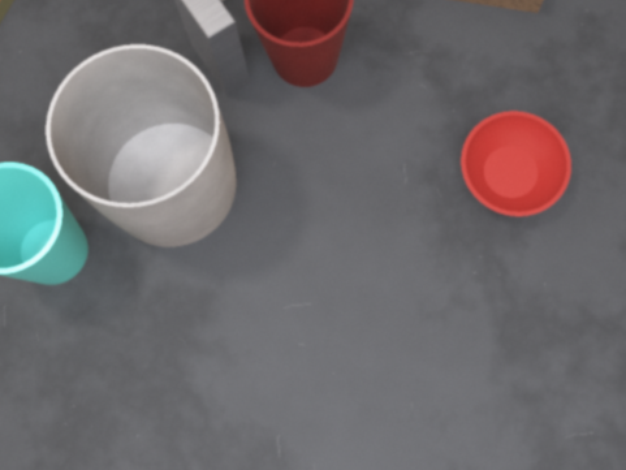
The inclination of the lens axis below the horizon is 76°.
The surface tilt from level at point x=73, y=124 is 89°.
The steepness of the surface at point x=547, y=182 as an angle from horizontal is 47°.
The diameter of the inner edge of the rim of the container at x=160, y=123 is 107 mm.
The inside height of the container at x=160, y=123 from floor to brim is 130 mm.
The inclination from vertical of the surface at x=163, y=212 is 0°.
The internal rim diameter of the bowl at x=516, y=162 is 79 mm.
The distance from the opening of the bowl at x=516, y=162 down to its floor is 23 mm.
